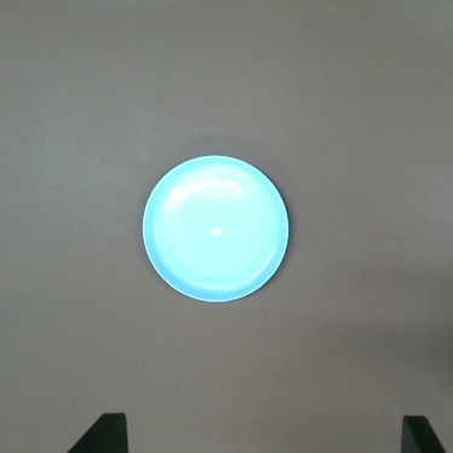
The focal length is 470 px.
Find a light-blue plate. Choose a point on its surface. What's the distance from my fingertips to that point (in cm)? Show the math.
Where the fingertips would meet: pixel (264, 442), depth ≈ 16.4 cm
Light-blue plate: pixel (215, 224), depth ≈ 60.6 cm
Forward = object depth - fingertip depth = 60.6 - 16.4 = 44.2 cm
Right of the fingertips ≈ -9.1 cm
Down from the fingertips ≈ -11.7 cm
Straight-line distance = √(forward² + right² + down²) = √(44.2² + (-9.1)² + (-11.7)²) = 46.6 cm
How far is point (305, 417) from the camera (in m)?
0.637
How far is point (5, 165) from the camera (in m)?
0.601
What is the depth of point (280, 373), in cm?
63.0
